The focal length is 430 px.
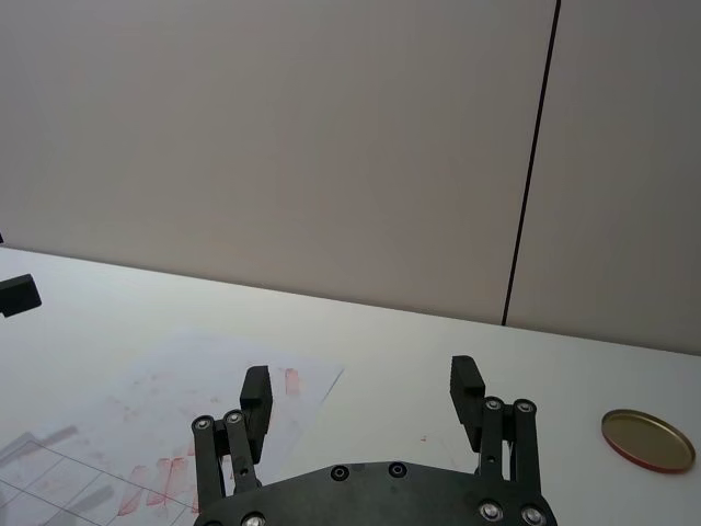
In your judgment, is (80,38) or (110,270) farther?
(110,270)

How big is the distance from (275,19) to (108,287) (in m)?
0.401

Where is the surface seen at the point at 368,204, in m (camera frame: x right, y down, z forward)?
(0.021, -0.068, 0.502)

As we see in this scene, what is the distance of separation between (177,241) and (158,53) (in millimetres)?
242

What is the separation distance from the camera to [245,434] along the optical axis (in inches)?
5.29

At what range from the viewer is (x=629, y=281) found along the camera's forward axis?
0.446 metres

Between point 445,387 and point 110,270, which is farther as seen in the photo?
point 110,270

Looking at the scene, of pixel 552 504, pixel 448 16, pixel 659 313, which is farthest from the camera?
pixel 659 313

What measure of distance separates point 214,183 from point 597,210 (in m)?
0.444

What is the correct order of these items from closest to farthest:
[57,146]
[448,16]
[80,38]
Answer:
[448,16] < [80,38] < [57,146]

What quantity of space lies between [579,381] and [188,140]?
0.520m

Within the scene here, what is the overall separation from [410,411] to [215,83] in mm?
418

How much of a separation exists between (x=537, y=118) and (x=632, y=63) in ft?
0.281

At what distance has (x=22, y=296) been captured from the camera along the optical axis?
311 millimetres

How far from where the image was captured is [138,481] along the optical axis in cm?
32.6

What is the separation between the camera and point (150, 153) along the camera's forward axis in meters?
0.566

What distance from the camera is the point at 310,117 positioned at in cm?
48.2

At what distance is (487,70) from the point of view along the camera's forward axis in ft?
1.349

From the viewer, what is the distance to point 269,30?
45.7cm

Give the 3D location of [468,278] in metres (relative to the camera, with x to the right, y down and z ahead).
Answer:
(0.136, 0.018, 0.500)

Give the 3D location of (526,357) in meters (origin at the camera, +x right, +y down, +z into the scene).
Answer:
(0.184, 0.099, 0.450)

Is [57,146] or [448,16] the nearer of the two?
[448,16]

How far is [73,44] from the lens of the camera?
532 mm
